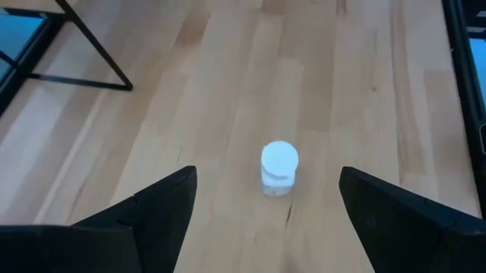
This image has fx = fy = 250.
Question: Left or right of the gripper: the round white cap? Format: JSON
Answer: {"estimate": "right"}

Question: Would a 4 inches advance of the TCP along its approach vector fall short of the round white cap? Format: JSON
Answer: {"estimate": true}

